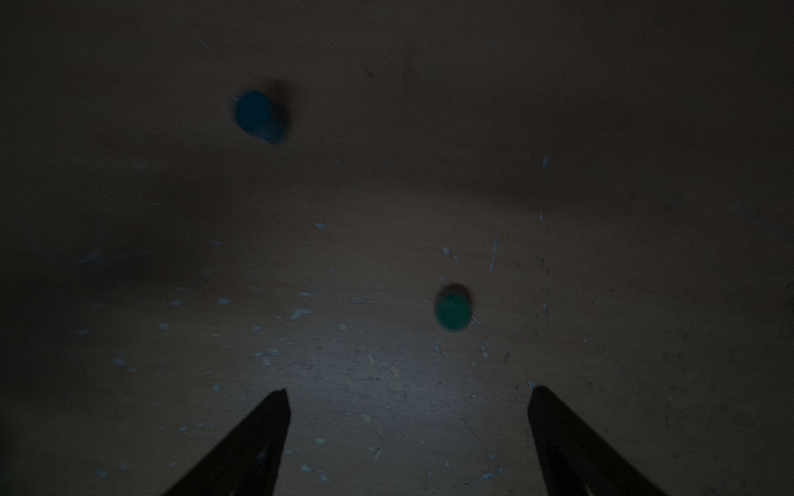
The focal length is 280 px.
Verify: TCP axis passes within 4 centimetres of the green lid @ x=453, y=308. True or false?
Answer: false
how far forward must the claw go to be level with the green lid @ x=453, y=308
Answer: 12.6 centimetres
